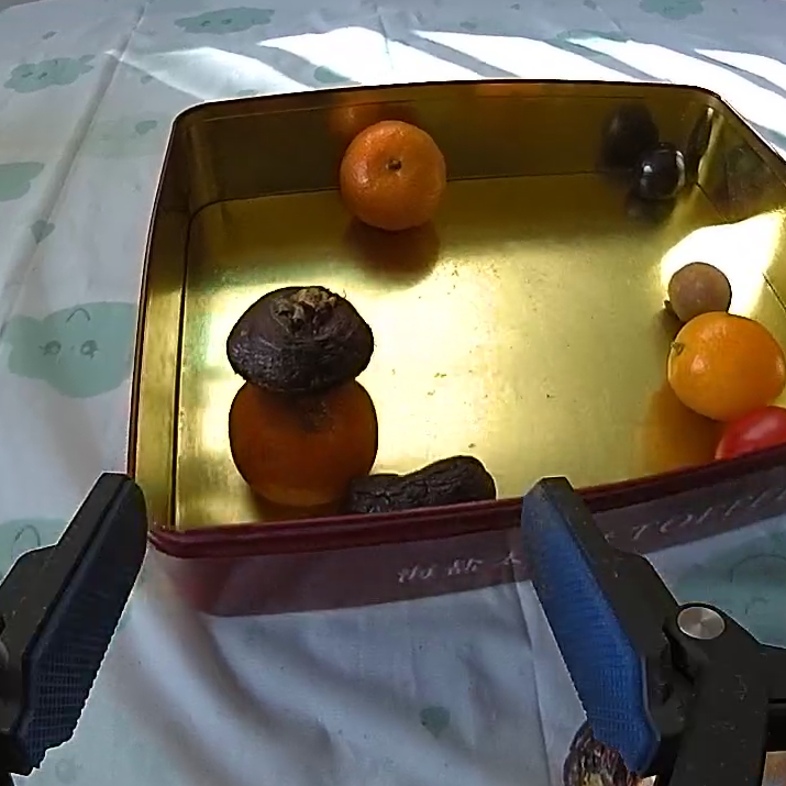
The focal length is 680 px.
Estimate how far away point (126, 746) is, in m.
0.139
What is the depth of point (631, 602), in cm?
7.4
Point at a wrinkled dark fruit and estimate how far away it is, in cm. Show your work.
Position in the image: (300, 339)
Endpoints: (228, 340), (373, 340)
Apparent size = 373 − 228 = 145 px
True size ≈ 3.7 cm
Distance from the camera = focal length × true size / apparent size = 680 × 3.7 / 145 = 17.4 cm
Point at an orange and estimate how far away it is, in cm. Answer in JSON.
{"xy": [727, 363], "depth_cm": 18.2}
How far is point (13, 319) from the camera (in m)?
0.244
